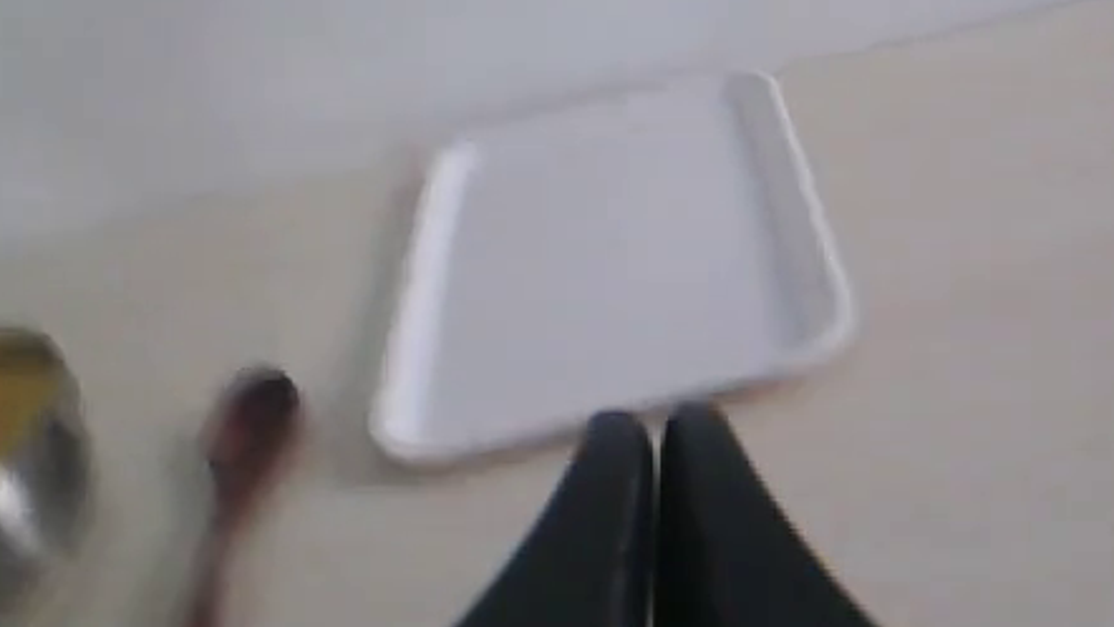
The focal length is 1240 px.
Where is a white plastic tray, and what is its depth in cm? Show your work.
Pixel: (626, 250)
Endpoints: (397, 314), (818, 204)
Size in pixels = sqrt((818 - 397)^2 + (314 - 204)^2) = 435 px
Actual size ≈ 19.4 cm
Depth = focal length * actual size / size in pixels = 1240 * 19.4 / 435 = 55.3 cm
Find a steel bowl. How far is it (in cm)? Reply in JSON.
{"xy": [8, 532], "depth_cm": 43.6}
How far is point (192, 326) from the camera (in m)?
0.621
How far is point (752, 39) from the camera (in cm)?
68.4
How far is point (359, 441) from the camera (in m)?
0.502
